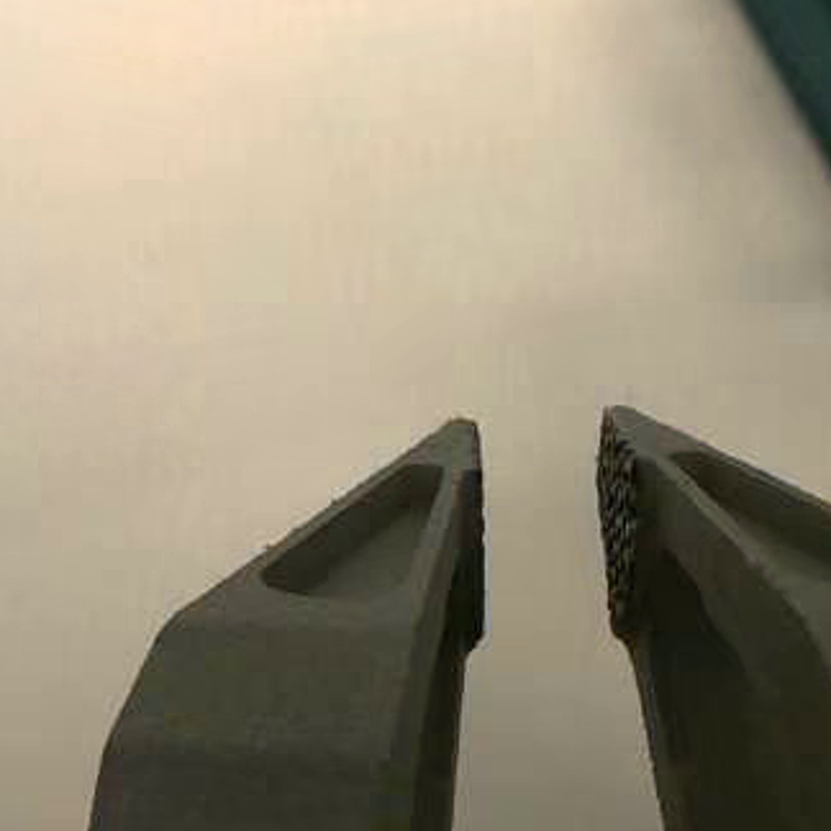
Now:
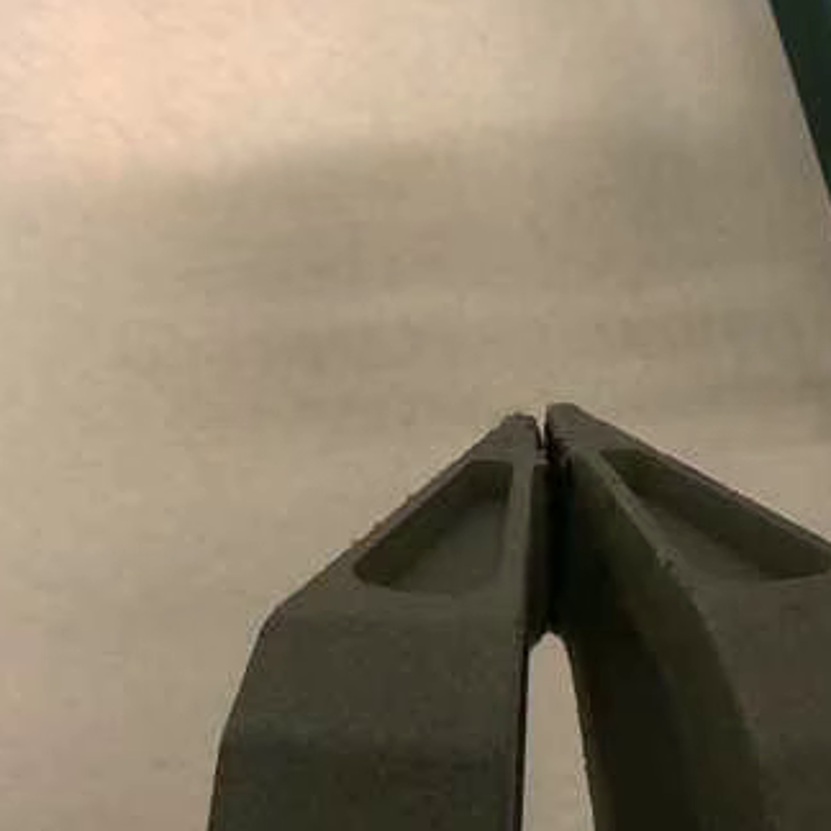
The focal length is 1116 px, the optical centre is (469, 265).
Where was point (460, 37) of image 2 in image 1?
[564, 60]
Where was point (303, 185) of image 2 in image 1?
[482, 150]
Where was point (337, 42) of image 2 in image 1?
[496, 69]
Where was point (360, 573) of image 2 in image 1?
on the gripper
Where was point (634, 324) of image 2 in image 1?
[690, 221]
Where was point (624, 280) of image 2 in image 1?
[679, 194]
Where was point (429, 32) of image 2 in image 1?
[547, 59]
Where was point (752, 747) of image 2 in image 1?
on the gripper
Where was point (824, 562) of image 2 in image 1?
on the gripper
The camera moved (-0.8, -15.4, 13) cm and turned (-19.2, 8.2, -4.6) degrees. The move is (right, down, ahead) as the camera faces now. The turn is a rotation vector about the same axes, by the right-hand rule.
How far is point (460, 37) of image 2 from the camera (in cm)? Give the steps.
In image 1: (564, 60)
Lens distortion: small
With the camera's turn undone = (564, 60) rotated by (19.2, -8.2, 4.6) degrees = (439, -365)
Disparity in y = -365 - 37 = -402 px
Pixels from centre = -365 - 265 = -630 px
Depth = (focal length * move down - pixels from centre * move ahead) / disparity = (1116 * (-15.4) - (-630) * 13) / (-402) = (-17186.4 - (-8190)) / (-402) = -8996.4 / (-402) = 22.4 cm
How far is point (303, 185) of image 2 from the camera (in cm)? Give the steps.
In image 1: (482, 150)
Lens distortion: small
With the camera's turn undone = (482, 150) rotated by (19.2, -8.2, 4.6) degrees = (340, -266)
Disparity in y = -266 - 185 = -451 px
Pixels from centre = -266 - 265 = -531 px
Depth = (focal length * move down - pixels from centre * move ahead) / disparity = (1116 * (-15.4) - (-531) * 13) / (-451) = (-17186.4 - (-6903)) / (-451) = -10283.4 / (-451) = 22.8 cm
